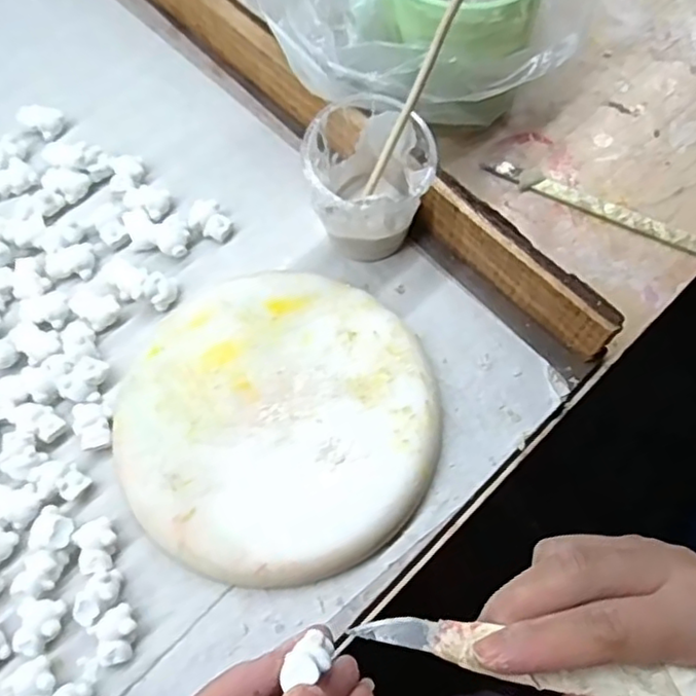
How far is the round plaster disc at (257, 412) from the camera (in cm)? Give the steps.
Edges: (111, 433), (441, 433)
Real span ≈ 17.2 cm
Span in pixels = 441 − 111 = 330 px
Focal length ≈ 660 px
Depth = focal length × real span ÷ span in pixels = 660 × 17.2 ÷ 330 = 34.4 cm
